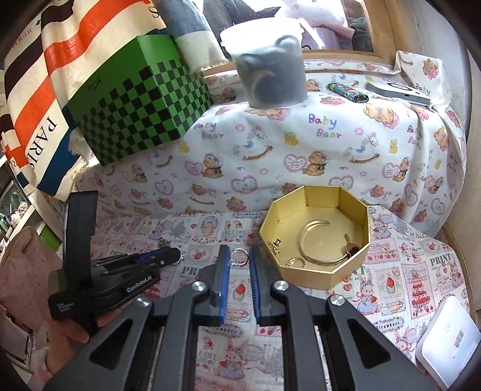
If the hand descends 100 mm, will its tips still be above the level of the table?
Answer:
No.
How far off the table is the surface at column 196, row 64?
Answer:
About 218 mm.
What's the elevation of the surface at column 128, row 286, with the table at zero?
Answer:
About 91 mm.
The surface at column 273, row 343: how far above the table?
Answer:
About 0 mm.
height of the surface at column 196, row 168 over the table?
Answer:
About 87 mm.
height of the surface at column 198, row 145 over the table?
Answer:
About 118 mm.
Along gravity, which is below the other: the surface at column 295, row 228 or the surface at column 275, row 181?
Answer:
The surface at column 295, row 228.
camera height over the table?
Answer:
About 192 mm.
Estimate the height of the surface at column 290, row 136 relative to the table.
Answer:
About 114 mm.
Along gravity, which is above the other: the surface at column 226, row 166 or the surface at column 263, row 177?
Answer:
The surface at column 226, row 166.
